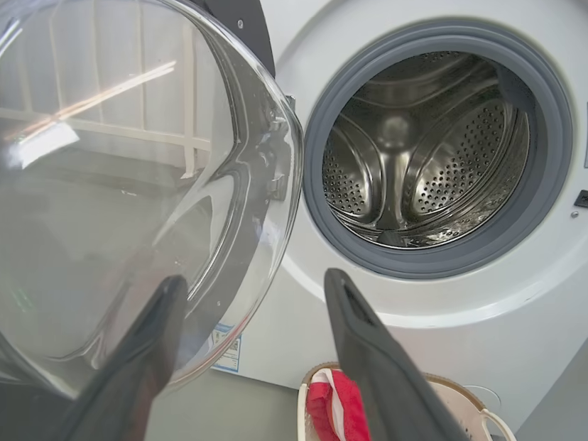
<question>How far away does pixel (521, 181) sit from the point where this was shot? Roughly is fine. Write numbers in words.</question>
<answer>four hundred sixty-seven millimetres</answer>
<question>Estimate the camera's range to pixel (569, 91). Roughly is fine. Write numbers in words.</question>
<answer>three hundred ninety-two millimetres</answer>
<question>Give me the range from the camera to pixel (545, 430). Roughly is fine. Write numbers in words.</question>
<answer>six hundred thirty-two millimetres</answer>
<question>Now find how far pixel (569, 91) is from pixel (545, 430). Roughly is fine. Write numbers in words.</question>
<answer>five hundred eighty-four millimetres</answer>
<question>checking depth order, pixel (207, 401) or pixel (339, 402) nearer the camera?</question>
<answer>pixel (339, 402)</answer>
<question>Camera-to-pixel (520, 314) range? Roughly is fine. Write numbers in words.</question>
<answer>four hundred ninety-eight millimetres</answer>
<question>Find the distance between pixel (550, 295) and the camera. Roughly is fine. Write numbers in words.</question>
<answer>four hundred seventy-nine millimetres</answer>
